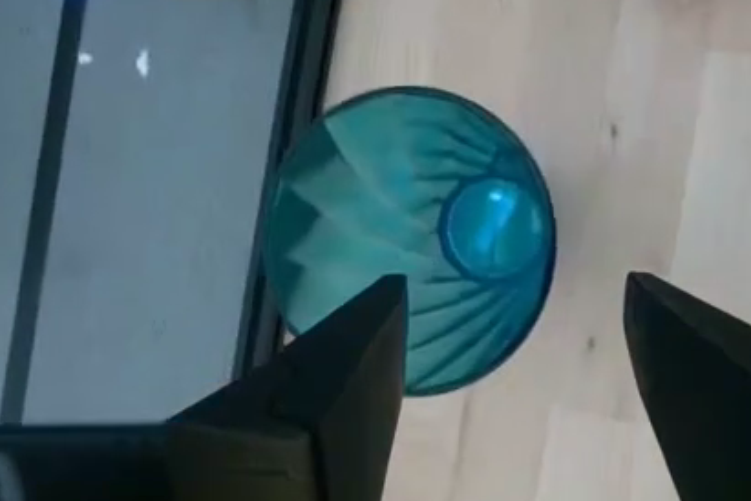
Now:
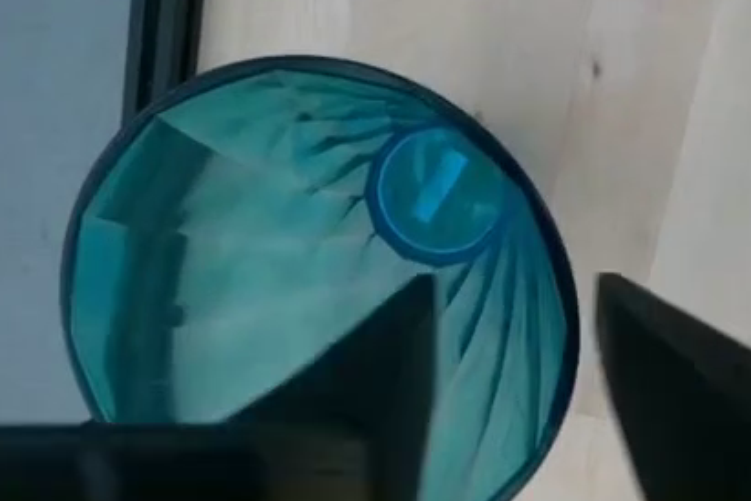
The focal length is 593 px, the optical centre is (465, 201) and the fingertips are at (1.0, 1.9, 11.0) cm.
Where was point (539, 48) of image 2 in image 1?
[570, 118]
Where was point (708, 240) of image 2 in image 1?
[713, 265]
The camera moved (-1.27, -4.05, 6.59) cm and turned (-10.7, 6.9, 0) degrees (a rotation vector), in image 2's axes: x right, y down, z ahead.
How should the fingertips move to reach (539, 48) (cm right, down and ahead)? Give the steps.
Same point in image 1: (570, 118)
Lens distortion: small
Corrected for the turn = (570, 118) rotated by (10.7, -6.9, 0) degrees = (500, 3)
Parallax in y = 3 − 48 = -45 px
Pixels from centre = 3 − 201 = -198 px
Depth = (focal length × move down − pixels from centre × move ahead) / parallax = (593 × (-4.05) − (-198) × 6.59) / (-45) = (-2401.65 − (-1304.82)) / (-45) = -1096.83 / (-45) = 24.4 cm
Right of the camera = (x − centre x) × depth / focal length = (539 − 465) × 24.4 / 593 = 3.0 cm
Down from the camera = (y − centre y) × depth / focal length = (48 − 201) × 24.4 / 593 = -6.3 cm
Offset = (right, down, depth) − fingertips = (3.0, -6.3, 24.4) − (1.0, 1.9, 11.0) = (2.0, -8.2, 13.4) cm
Would the fingertips close on that exact spot? no
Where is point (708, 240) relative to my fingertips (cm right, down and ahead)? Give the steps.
Same point in image 1: (713, 265)
Lens distortion: small
Corrected for the turn = (713, 265) rotated by (10.7, -6.9, 0) degrees = (632, 153)
Parallax in y = 153 − 240 = -87 px
Pixels from centre = 153 − 201 = -48 px
Depth = (focal length × move down − pixels from centre × move ahead) / parallax = (593 × (-4.05) − (-48) × 6.59) / (-87) = (-2401.65 − (-316.32)) / (-87) = -2085.33 / (-87) = 24.0 cm
Right of the camera = (x − centre x) × depth / focal length = (708 − 465) × 24.0 / 593 = 9.8 cm
Down from the camera = (y − centre y) × depth / focal length = (240 − 201) × 24.0 / 593 = 1.6 cm
Offset = (right, down, depth) − fingertips = (9.8, 1.6, 24.0) − (1.0, 1.9, 11.0) = (8.8, -0.3, 13.0) cm
Would the fingertips close on that exact spot? no
